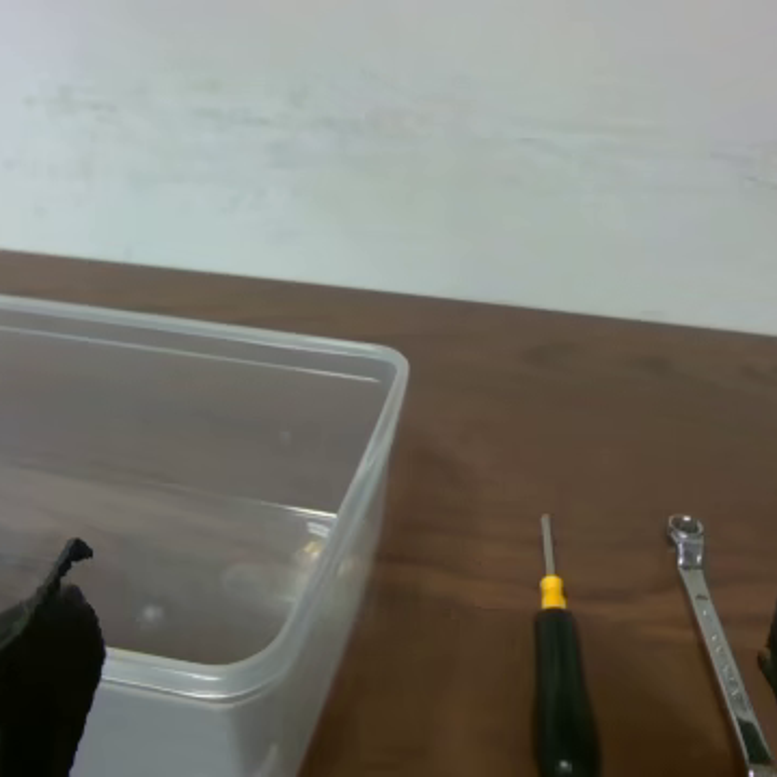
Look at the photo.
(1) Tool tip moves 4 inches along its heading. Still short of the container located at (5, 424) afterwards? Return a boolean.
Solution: true
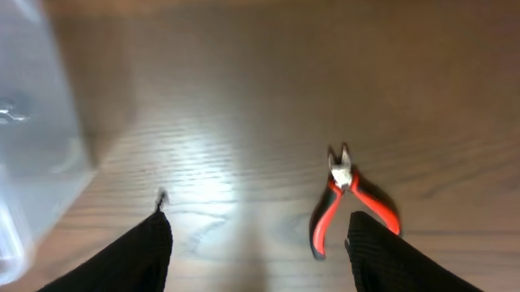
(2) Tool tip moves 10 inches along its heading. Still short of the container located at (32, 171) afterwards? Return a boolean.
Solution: false
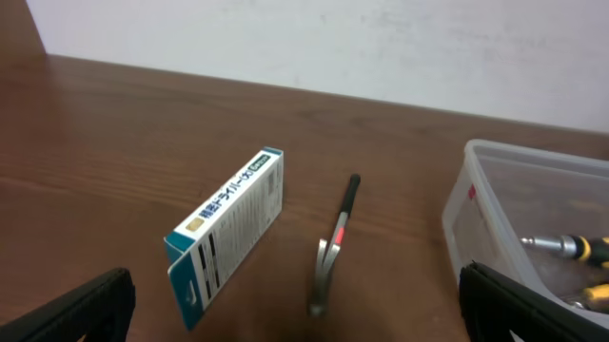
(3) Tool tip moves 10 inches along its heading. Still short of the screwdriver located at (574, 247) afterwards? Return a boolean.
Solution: false
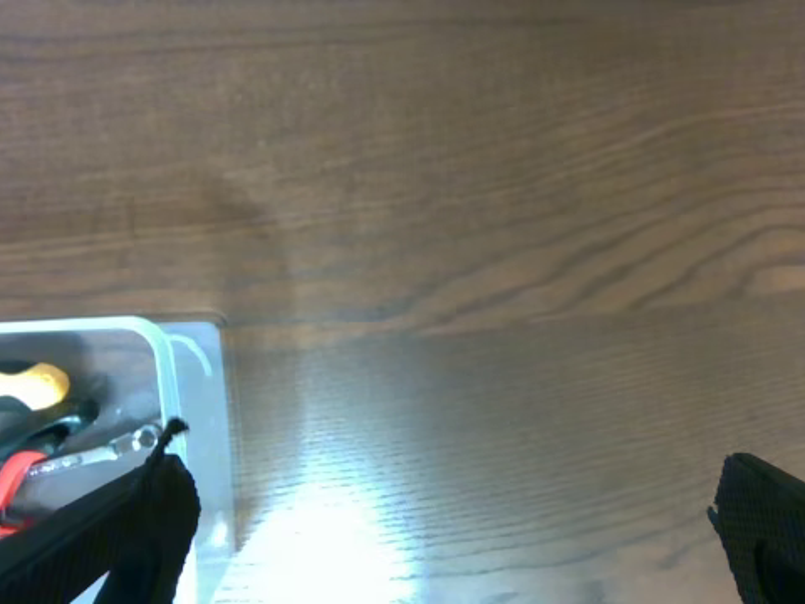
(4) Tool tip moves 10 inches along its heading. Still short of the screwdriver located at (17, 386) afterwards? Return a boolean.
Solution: false
